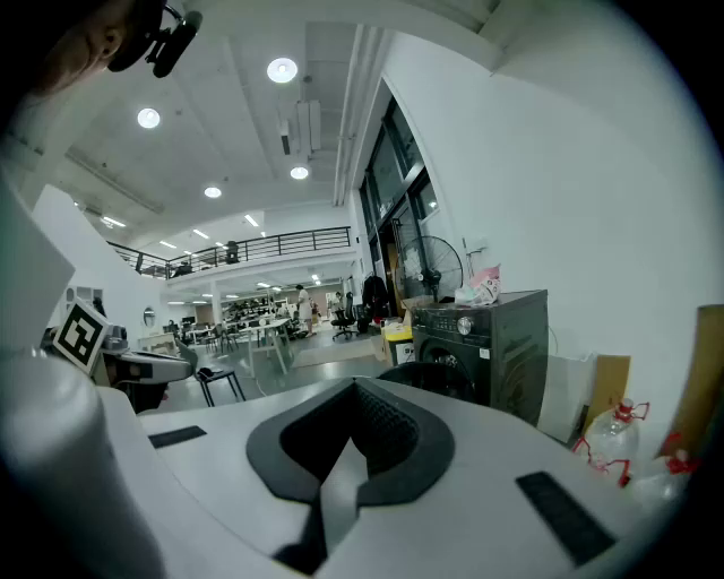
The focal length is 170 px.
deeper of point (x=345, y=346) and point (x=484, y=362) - Point (x=345, y=346).
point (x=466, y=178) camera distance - 1.1 m.
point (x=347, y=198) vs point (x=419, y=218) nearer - Point (x=419, y=218).
